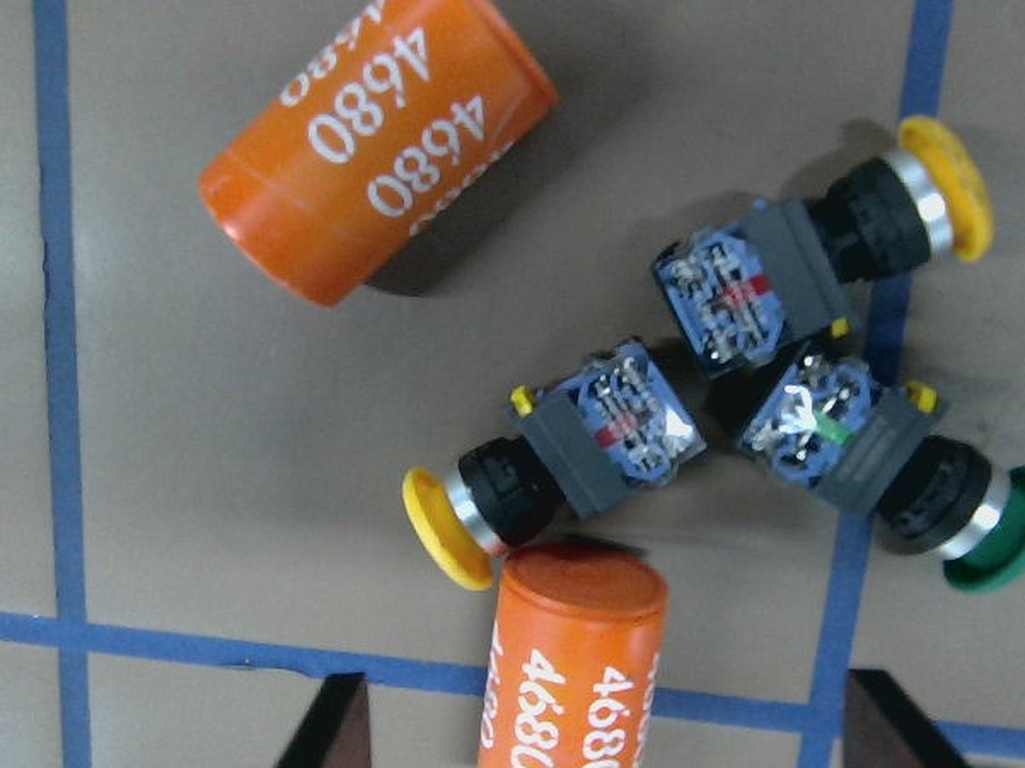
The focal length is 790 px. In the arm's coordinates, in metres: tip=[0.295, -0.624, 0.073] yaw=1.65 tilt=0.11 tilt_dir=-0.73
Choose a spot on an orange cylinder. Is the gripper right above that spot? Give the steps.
Orange cylinder: pixel (572, 686)
Where the gripper would land: (612, 598)
Offset right in the image ≈ -0.010 m
Offset up in the image ≈ -0.020 m
Image right, in the arm's axes = (cos(yaw), sin(yaw)) = (cos(1.65), sin(1.65)) = (-0.079, 0.997)
Image up, in the arm's axes = (-sin(yaw), cos(yaw)) = (-0.997, -0.079)
Move = offset right × image right + offset up × image up = -0.010 × (-0.079, 0.997) + (-0.020) × (-0.997, -0.079) = (0.021, -0.008) m
New position = tip + move = (0.295, -0.624) + (0.021, -0.008) = (0.316, -0.632) m
Length of the move = √(0.021² + (-0.008)²) = 0.022 m
Lined up (within 0.02 m)? 0.022 ≥ 0.02, so no
